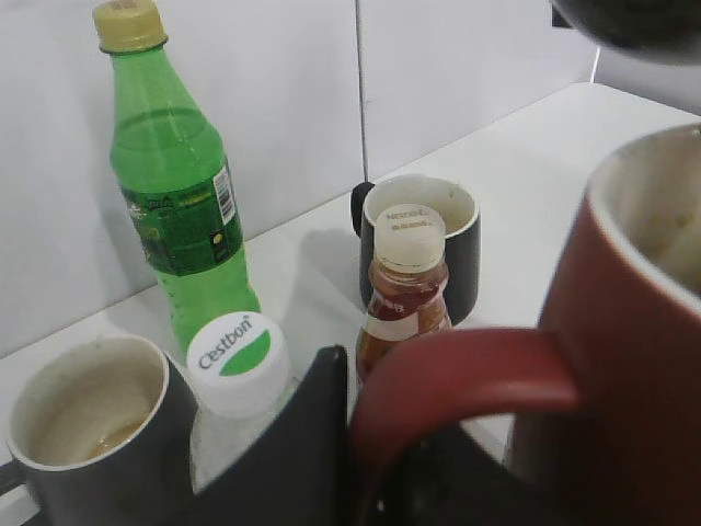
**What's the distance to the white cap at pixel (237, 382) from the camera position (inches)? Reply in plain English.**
Looking through the camera, the white cap at pixel (237, 382) is about 6.6 in away.

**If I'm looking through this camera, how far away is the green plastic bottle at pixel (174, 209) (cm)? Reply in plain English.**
From the lens, the green plastic bottle at pixel (174, 209) is about 29.0 cm away.

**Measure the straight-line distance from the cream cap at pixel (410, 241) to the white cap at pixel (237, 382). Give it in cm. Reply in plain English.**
In the real scene, the cream cap at pixel (410, 241) and the white cap at pixel (237, 382) are separated by 10.2 cm, point to point.

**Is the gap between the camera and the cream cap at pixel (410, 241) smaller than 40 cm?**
Yes

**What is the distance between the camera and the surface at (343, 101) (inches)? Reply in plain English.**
The surface at (343, 101) lies at roughly 19.0 in from the camera.

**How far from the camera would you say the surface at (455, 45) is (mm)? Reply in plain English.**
From where the picture was taken, the surface at (455, 45) is about 536 mm away.

